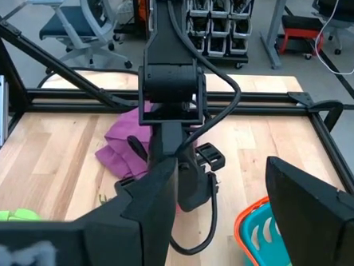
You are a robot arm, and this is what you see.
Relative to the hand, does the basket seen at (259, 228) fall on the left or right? Right
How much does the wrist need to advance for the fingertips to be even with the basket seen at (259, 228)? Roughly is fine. 24 centimetres
